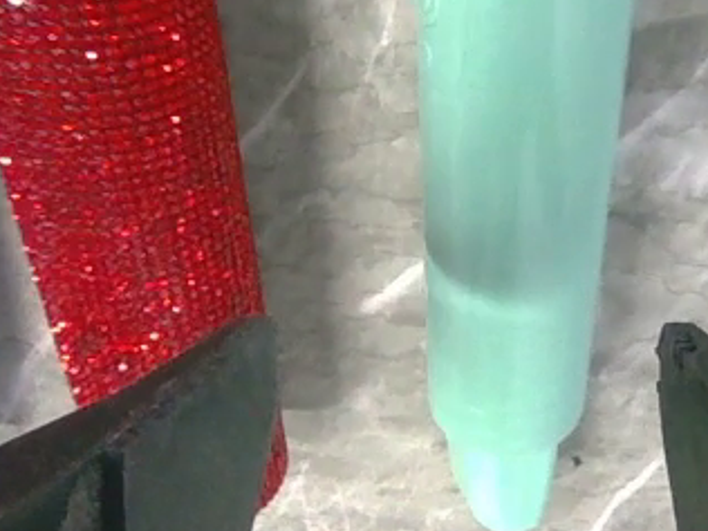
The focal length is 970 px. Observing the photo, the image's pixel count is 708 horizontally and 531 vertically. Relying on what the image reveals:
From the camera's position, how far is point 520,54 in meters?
0.135

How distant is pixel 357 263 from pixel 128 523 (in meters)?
0.114

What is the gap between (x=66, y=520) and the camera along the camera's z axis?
0.085 meters

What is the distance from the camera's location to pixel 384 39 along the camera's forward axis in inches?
6.92

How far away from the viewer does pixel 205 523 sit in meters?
0.120

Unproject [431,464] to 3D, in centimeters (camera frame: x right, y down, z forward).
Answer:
(2.0, 4.8, 23.8)

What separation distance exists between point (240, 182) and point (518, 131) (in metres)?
0.057

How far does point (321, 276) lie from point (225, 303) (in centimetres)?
3.3

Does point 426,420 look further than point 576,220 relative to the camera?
Yes

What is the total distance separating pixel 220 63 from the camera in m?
0.165

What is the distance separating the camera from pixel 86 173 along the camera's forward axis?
0.160 meters

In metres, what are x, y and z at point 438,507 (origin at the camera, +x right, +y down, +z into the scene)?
(0.022, 0.060, 0.247)

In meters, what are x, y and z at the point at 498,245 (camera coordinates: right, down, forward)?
(0.024, -0.003, 0.157)

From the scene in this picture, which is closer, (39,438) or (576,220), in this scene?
(39,438)

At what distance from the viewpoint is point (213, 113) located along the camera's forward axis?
16.5cm

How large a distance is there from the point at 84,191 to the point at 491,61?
0.226ft

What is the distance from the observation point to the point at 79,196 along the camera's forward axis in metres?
0.162

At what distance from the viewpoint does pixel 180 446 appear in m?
0.111

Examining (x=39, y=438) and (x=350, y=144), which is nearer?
(x=39, y=438)

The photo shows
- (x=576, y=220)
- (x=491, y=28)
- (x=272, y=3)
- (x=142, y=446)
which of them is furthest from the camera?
(x=272, y=3)

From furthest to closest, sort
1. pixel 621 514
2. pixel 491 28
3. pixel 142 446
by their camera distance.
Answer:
1. pixel 621 514
2. pixel 491 28
3. pixel 142 446

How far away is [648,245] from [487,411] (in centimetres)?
4.7
